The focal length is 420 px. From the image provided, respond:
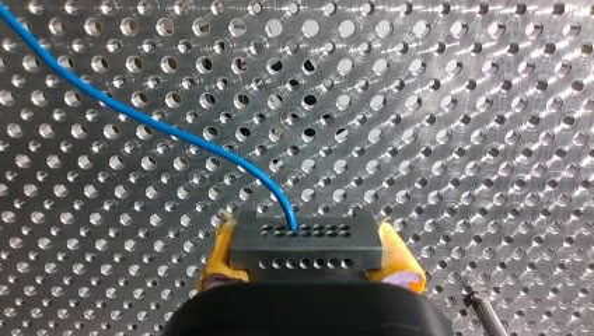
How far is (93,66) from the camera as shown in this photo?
24.3 centimetres

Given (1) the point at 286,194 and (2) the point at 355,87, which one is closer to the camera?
(2) the point at 355,87

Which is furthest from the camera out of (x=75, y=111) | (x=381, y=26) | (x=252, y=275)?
(x=75, y=111)

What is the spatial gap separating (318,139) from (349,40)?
59 millimetres

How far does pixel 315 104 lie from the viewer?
247 mm

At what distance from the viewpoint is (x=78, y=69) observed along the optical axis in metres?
0.244

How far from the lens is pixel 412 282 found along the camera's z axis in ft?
0.400

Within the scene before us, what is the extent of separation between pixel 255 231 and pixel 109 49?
174mm

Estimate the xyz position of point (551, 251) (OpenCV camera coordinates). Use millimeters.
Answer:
(167, 47, 280)

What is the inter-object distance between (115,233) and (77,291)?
0.059 metres

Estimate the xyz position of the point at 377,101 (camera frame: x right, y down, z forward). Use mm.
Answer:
(46, -46, 246)

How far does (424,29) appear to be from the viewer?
0.230 meters

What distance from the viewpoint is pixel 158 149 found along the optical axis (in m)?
0.263

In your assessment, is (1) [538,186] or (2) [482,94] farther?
(1) [538,186]

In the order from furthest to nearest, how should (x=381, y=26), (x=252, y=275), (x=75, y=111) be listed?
(x=75, y=111)
(x=381, y=26)
(x=252, y=275)

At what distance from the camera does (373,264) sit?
11.7cm

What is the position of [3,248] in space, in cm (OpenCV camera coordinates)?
(-20.5, 4.8, 29.3)

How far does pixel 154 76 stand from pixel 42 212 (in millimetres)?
125

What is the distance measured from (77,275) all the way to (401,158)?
0.237 meters

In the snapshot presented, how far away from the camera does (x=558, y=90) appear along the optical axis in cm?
23.9

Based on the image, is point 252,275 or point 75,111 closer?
point 252,275

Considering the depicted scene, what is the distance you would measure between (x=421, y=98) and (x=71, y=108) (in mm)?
207

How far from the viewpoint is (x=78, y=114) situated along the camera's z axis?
0.834 feet
